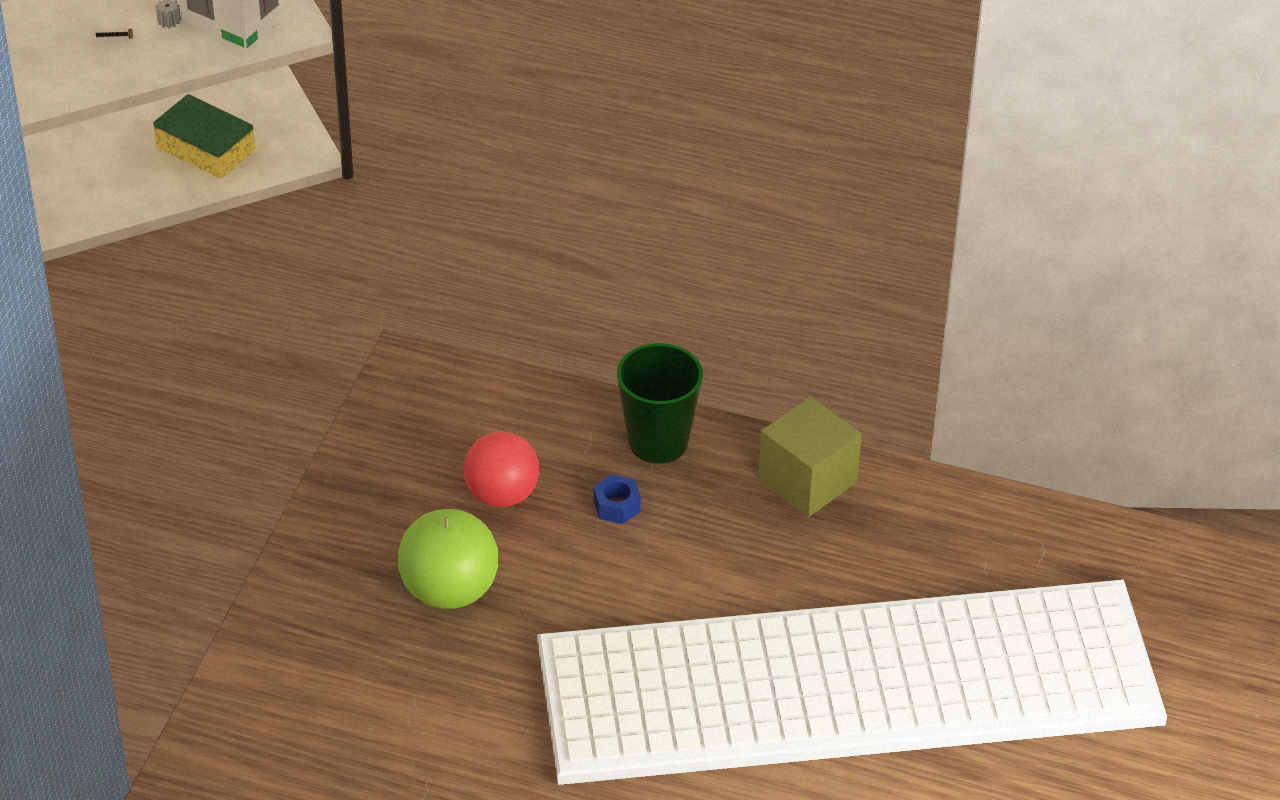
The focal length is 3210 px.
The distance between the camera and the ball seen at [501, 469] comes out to 2.38 m.
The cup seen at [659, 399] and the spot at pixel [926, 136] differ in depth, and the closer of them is the cup seen at [659, 399].
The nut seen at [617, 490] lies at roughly 2.43 m from the camera.
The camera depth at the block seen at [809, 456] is 2.39 m.
